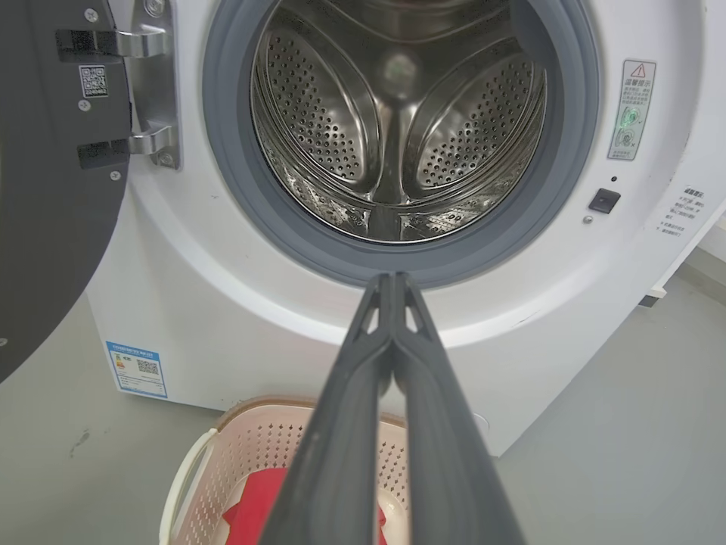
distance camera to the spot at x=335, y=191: 771mm
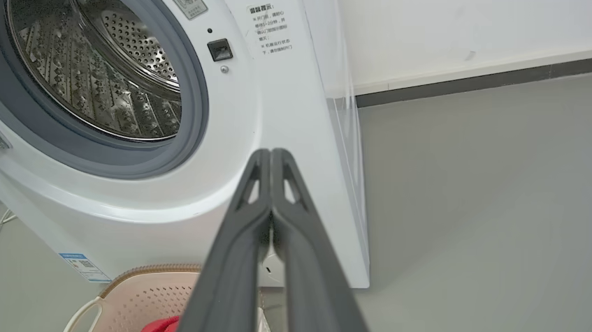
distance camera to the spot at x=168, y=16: 335mm
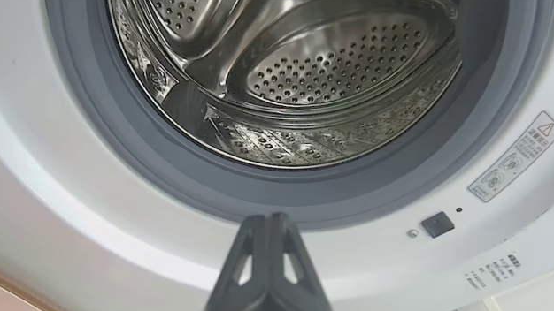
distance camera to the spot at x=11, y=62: 336mm
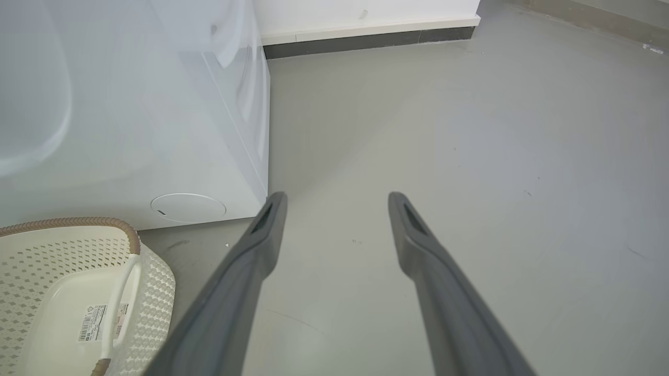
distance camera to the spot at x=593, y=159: 571mm
